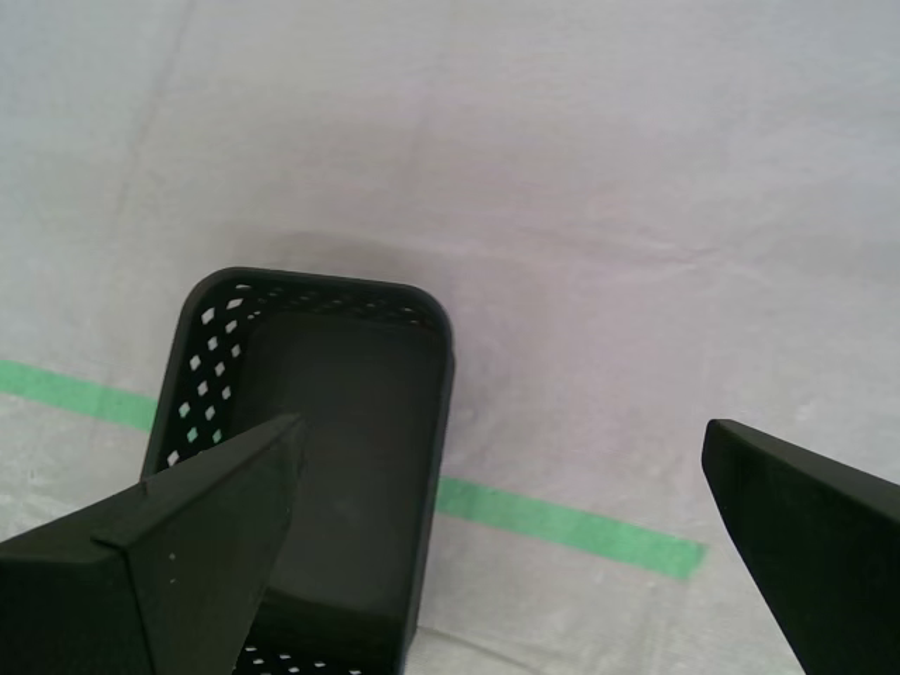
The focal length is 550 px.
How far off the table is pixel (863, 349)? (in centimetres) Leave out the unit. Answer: 0.0
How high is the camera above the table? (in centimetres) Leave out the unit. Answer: 29.6
